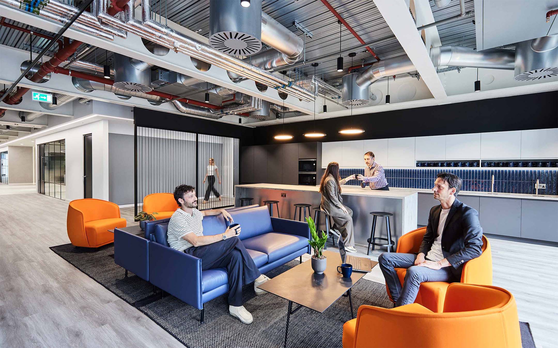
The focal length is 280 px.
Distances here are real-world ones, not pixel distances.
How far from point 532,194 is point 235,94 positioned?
6739 millimetres

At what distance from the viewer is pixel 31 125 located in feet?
34.7

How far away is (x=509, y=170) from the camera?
593cm

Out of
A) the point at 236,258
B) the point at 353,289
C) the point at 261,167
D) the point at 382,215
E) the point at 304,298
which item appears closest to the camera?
the point at 304,298

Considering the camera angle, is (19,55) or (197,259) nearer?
(197,259)

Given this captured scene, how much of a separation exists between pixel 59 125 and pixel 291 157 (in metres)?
8.40

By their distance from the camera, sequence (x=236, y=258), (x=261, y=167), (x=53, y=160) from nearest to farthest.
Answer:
(x=236, y=258) < (x=261, y=167) < (x=53, y=160)

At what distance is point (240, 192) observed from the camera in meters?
7.30

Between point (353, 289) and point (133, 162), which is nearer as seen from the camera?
point (353, 289)

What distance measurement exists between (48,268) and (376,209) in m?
5.22

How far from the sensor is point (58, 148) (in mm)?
11820

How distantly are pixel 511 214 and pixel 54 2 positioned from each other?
768 centimetres

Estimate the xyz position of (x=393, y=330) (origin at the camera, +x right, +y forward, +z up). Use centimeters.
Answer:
(56, 136, -77)

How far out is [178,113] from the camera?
26.8 ft

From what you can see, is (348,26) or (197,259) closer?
(197,259)

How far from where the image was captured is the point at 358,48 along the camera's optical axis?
13.7ft

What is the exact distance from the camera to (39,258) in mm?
4375

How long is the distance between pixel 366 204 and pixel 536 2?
11.2 ft

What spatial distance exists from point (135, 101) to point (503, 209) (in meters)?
8.89

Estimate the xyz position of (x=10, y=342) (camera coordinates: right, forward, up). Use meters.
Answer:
(-2.25, 2.33, -1.42)

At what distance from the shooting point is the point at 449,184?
2621 mm

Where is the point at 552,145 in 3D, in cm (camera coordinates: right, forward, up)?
(524, 534, 55)

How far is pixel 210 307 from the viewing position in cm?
294
